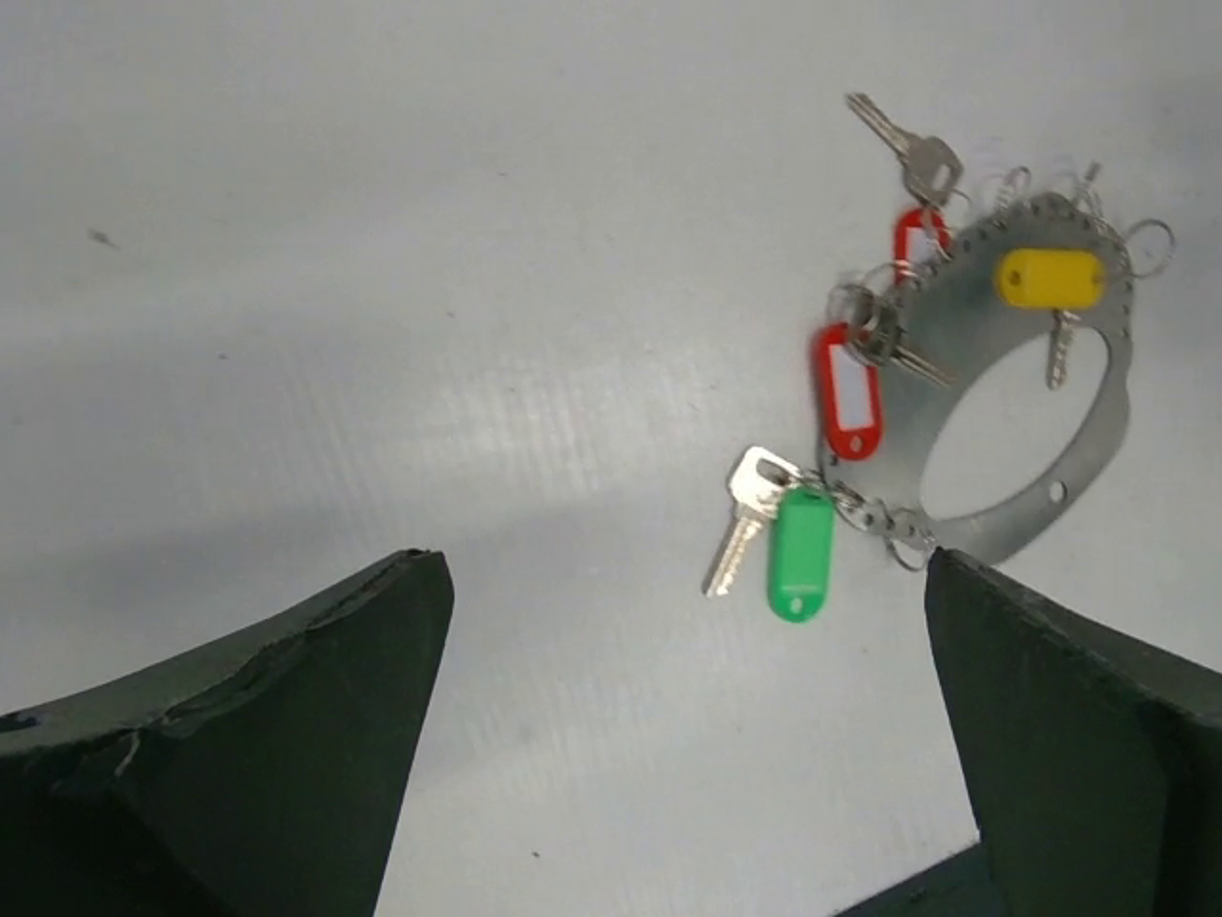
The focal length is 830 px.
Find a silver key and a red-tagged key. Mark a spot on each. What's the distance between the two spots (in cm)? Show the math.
Silver key: at (930, 161), depth: about 30.8 cm
Red-tagged key: at (850, 396), depth: about 28.9 cm
Gap across the image: about 9.5 cm
Depth gap = 30.8 - 28.9 = 1.9 cm
Straight-line distance = sqrt(gap across the image^2 + depth gap^2) = sqrt(9.5^2 + 1.9^2) = 9.7 cm
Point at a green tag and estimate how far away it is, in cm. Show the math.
Location: (800, 535)
Edges: (796, 622), (806, 488)
Size in the image = sqrt((806 - 796)^2 + (622 - 488)^2) = 134 px
Physical size: about 4.6 cm
Distance from the camera = focal length * physical size / size in the image = 830 * 4.6 / 134 = 28.5 cm
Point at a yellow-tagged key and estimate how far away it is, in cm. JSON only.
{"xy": [1053, 277], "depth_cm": 32.0}
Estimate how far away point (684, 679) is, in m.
0.277
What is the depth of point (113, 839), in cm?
6.5
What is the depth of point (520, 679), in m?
0.256
